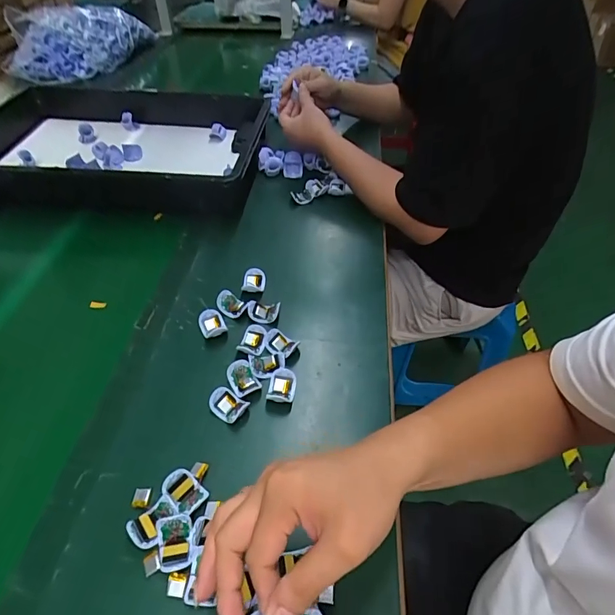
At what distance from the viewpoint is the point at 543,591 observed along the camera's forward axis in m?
0.317

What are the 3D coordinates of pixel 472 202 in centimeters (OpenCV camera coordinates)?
(32.9, -20.9, 83.0)

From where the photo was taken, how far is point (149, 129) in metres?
0.928

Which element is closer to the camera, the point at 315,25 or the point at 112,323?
the point at 112,323

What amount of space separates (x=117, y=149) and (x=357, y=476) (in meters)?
0.807

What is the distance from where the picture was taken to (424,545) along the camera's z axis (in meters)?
0.517

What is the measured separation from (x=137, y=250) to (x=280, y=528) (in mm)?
659

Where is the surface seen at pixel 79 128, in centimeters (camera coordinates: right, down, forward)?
(-47.8, -37.5, 87.3)

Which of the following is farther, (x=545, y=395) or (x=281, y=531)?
(x=545, y=395)

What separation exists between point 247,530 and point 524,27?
0.741 meters

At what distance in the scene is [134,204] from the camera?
72.0cm

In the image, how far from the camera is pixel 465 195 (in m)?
0.826

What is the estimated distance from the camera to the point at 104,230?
760 mm

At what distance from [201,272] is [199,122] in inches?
19.19

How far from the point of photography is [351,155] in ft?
2.418

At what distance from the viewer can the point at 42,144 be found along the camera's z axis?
887mm

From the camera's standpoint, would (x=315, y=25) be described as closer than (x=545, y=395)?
No

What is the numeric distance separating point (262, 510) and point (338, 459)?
62 millimetres

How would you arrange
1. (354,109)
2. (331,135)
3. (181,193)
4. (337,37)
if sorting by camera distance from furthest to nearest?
(337,37) → (354,109) → (331,135) → (181,193)

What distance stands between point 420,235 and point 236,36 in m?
1.171

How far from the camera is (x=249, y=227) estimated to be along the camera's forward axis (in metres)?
0.711

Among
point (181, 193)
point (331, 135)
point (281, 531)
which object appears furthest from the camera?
point (331, 135)

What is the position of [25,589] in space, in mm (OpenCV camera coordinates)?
(-236, 235, 347)
